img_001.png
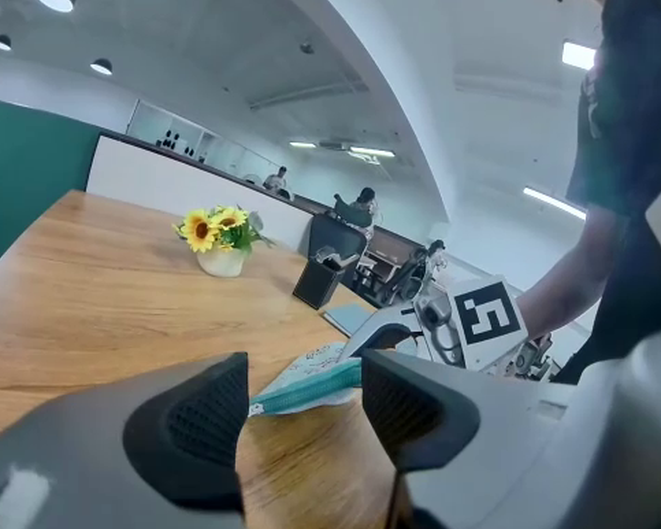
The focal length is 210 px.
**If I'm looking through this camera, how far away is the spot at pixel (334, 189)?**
557 centimetres

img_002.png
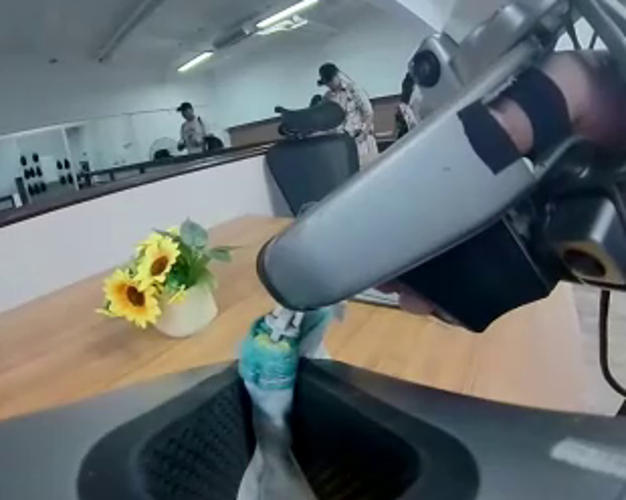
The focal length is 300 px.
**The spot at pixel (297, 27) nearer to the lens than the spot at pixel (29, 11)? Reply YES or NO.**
NO

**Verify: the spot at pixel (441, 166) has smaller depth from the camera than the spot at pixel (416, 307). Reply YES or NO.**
YES

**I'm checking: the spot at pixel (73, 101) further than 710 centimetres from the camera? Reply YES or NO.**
NO

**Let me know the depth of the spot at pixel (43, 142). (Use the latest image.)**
399 centimetres

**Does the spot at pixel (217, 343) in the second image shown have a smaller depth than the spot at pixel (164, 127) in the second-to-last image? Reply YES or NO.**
YES

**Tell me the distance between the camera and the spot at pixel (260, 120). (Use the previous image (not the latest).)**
491 centimetres

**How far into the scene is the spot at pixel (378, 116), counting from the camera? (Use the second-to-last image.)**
339 centimetres

